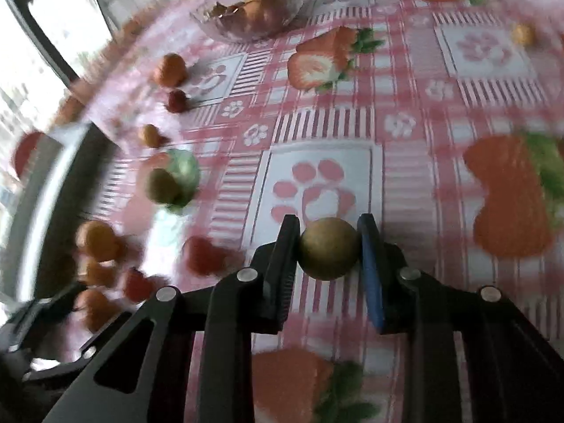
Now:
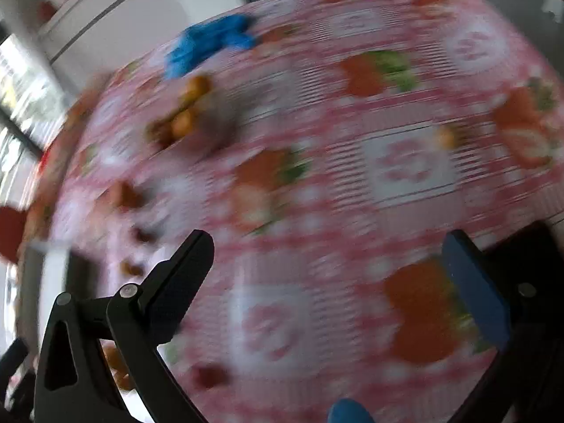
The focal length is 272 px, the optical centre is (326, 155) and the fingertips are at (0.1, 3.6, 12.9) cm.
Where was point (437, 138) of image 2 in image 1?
[513, 37]
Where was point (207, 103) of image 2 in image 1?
out of view
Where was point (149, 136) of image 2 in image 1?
[213, 17]
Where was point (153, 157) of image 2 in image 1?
[206, 45]
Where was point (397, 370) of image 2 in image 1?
[484, 258]
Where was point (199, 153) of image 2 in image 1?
[262, 35]
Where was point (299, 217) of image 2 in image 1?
[369, 79]
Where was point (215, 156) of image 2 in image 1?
[278, 37]
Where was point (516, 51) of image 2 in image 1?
out of view
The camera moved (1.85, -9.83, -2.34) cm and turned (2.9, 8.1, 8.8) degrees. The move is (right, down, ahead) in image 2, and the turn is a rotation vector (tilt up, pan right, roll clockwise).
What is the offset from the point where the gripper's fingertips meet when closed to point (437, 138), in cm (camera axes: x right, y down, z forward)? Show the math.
Same point in image 1: (513, 37)
Lens distortion: too large to triangulate
Depth: about 23.1 cm
Right of the camera: about 10.0 cm
Down from the camera: about -1.5 cm
Offset = (right, down, depth) - fingertips = (10.0, -1.5, 23.1) - (0.1, 3.6, 12.9) = (9.9, -5.1, 10.2) cm
Between the fingers? no
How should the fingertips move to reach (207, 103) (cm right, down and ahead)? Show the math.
Same point in image 1: out of view, so can't triangulate
Depth: about 26.2 cm
Right of the camera: about -12.5 cm
Down from the camera: about -5.4 cm
Offset = (right, down, depth) - fingertips = (-12.5, -5.4, 26.2) - (0.1, 3.6, 12.9) = (-12.6, -9.0, 13.3) cm
Between the fingers? no
